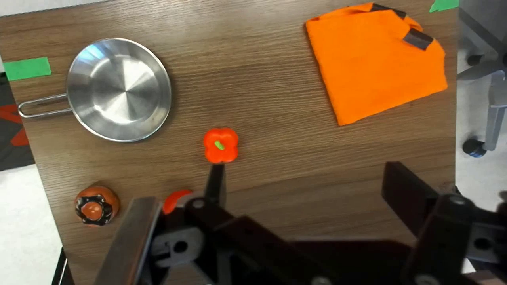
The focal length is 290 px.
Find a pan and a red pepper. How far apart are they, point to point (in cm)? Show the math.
Pan: pixel (119, 90), depth ≈ 40.3 cm
Red pepper: pixel (221, 147), depth ≈ 36.6 cm
Gap across the image ≈ 16.6 cm
Depth gap = 40.3 - 36.6 = 3.7 cm
Straight-line distance = √(gap across the image² + depth gap²) = √(16.6² + 3.7²) = 17.0 cm
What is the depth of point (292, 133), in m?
0.435
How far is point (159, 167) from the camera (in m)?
0.438
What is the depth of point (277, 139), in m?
0.436
